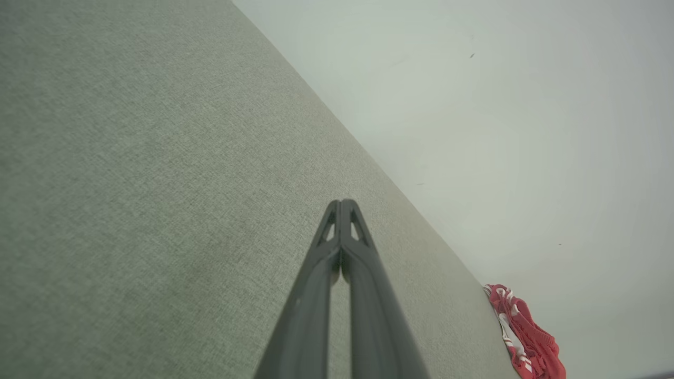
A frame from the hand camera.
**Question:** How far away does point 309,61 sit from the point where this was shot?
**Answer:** ~556 millimetres

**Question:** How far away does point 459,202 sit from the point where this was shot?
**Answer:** ~681 millimetres

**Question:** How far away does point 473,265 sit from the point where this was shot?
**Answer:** ~776 millimetres

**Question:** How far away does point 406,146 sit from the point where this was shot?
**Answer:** ~625 millimetres

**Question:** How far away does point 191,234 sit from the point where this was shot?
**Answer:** ~168 millimetres

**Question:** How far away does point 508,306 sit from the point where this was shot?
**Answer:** ~550 millimetres

